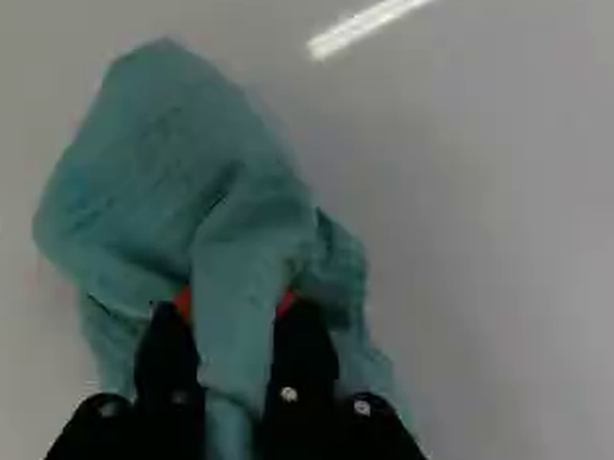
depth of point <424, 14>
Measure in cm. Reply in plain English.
22.3 cm.
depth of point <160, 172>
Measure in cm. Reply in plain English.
17.4 cm.
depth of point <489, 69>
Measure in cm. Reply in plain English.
22.2 cm.
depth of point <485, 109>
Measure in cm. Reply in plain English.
22.0 cm.
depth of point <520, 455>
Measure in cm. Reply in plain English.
20.9 cm.
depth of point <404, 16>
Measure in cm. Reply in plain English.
22.3 cm.
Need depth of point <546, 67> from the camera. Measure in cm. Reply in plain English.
22.2 cm, roughly.
